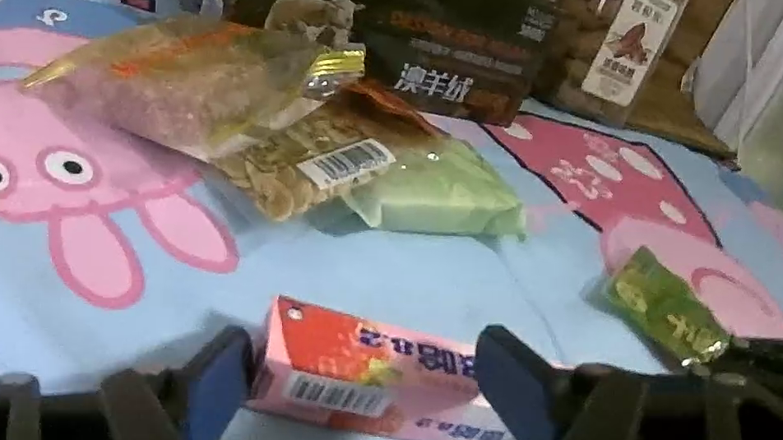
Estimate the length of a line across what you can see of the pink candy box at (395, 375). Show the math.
True size ≈ 3.0 cm
Edge pixels: (381, 437), (406, 329)
Size in the image = √((406 − 381)² + (437 − 329)²) = 111 px
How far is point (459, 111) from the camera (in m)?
0.358
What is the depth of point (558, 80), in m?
0.451
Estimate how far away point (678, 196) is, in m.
0.415
